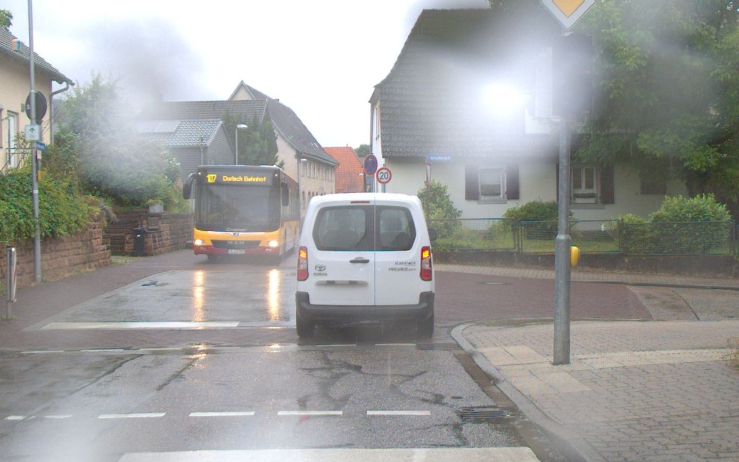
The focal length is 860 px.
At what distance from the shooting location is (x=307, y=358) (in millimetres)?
10178

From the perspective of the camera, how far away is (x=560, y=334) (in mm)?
10967

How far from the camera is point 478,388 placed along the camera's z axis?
7749mm

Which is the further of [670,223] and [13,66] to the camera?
[13,66]

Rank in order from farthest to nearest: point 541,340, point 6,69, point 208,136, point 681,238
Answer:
point 208,136, point 6,69, point 681,238, point 541,340

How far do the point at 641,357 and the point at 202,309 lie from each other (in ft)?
24.4

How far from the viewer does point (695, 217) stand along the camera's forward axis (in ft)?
71.0

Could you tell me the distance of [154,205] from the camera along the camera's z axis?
110 ft

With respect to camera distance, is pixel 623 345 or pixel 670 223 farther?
pixel 670 223

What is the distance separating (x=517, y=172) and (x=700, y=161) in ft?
26.3

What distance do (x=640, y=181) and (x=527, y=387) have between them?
1053 inches

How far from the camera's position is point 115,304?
14.5m

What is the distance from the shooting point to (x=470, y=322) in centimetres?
1246

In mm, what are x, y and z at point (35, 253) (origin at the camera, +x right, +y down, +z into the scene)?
(-6773, 438, 17573)

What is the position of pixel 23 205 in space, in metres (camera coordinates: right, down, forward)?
(-6.80, -0.47, 16.97)

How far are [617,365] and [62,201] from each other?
14.2m

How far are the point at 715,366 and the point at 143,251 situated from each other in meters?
23.8

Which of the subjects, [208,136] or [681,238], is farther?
[208,136]

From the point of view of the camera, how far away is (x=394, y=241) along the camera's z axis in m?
10.5

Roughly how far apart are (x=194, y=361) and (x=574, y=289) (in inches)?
407

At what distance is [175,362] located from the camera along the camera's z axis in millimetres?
9227

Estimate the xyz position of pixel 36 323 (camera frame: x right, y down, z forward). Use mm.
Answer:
(-4787, 1261, 12458)

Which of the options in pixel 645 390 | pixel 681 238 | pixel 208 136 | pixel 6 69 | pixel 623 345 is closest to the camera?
pixel 645 390
